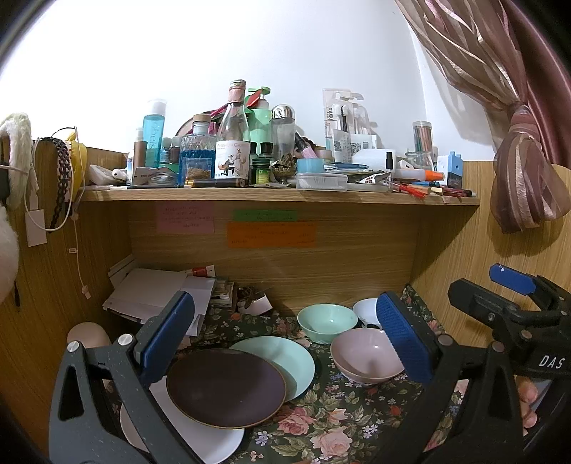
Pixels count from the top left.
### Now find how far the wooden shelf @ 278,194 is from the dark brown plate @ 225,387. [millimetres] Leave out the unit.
341

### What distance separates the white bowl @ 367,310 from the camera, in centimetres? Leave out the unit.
55.1

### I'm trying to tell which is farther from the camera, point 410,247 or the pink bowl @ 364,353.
point 410,247

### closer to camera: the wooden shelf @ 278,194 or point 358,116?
wooden shelf @ 278,194

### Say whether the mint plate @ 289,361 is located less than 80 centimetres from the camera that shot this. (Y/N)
Y

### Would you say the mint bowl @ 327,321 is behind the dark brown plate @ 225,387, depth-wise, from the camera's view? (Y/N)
Y

